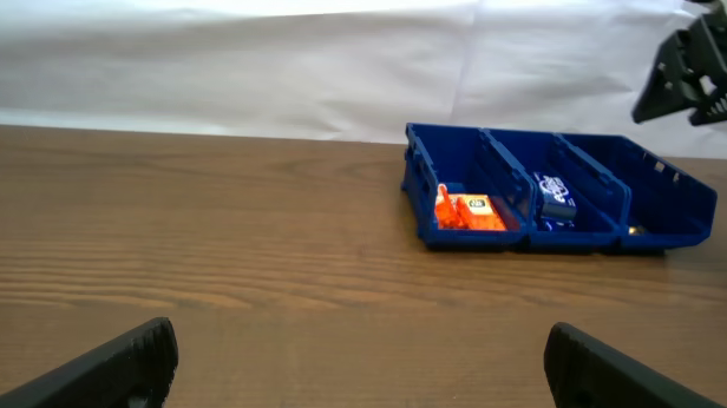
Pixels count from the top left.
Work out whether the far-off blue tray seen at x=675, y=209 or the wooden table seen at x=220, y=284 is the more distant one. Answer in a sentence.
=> Out of the far-off blue tray seen at x=675, y=209 and the wooden table seen at x=220, y=284, the one further from the camera is the far-off blue tray.
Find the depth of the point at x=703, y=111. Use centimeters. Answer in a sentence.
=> The distance between the lens and the point at x=703, y=111 is 37.8 centimeters.
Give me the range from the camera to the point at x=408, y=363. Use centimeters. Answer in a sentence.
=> The point at x=408, y=363 appears at a camera distance of 28.3 centimeters.
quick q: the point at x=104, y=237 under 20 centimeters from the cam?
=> No.
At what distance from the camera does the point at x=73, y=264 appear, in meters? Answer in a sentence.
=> The point at x=73, y=264 is at a depth of 0.333 meters.
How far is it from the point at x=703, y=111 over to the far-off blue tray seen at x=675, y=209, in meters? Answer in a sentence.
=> In the real scene, the point at x=703, y=111 and the far-off blue tray seen at x=675, y=209 are separated by 0.107 meters, point to point.
